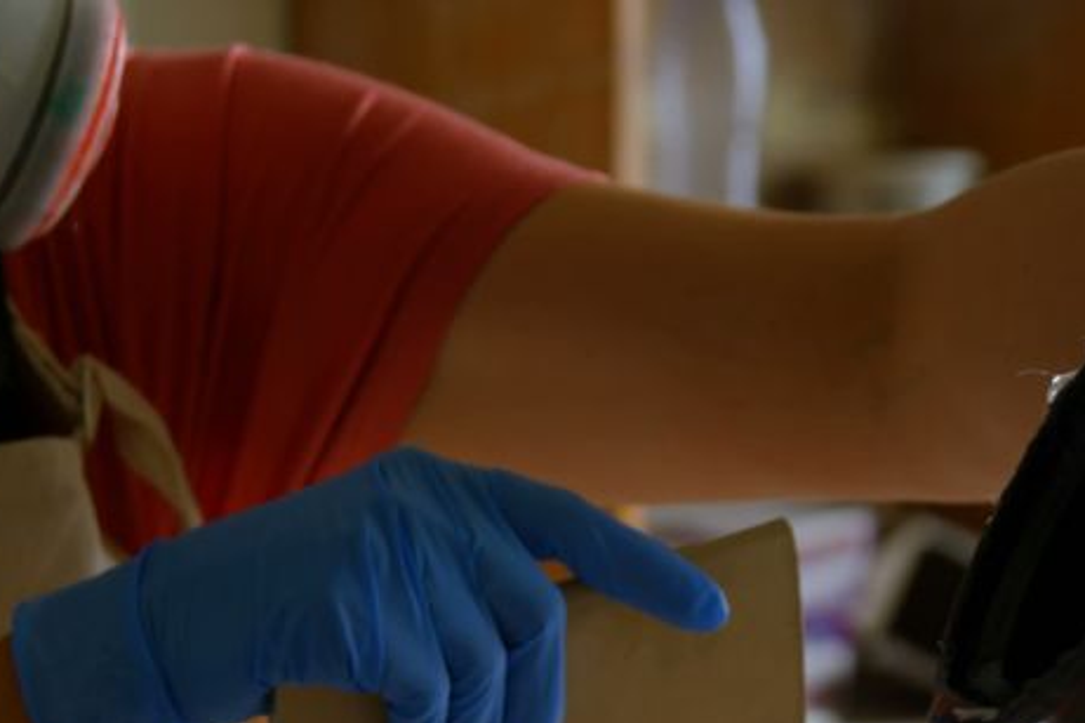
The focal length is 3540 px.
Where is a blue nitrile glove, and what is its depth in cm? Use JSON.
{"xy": [344, 620], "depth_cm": 105.9}
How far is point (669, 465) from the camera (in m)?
1.321
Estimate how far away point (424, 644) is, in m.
1.063
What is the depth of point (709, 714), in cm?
108.9
